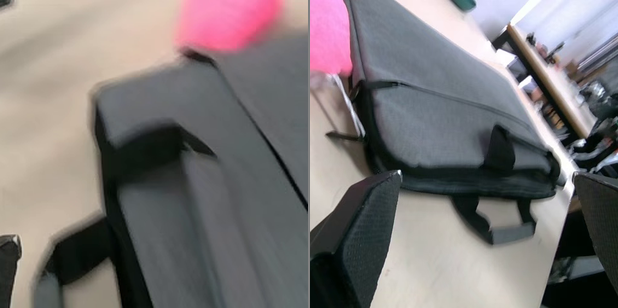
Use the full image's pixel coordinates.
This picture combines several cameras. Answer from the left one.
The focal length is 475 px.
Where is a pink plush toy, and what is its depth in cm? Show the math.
Pixel: (230, 4)
Opposite edges: (182, 3), (284, 3)
Span in pixels = 284 − 182 = 102 px
Actual span ≈ 8.0 cm
Distance = focal length × actual span ÷ span in pixels = 475 × 8.0 ÷ 102 = 37.3 cm
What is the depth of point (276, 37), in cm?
38.7
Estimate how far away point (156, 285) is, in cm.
18.9
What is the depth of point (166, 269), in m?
0.194
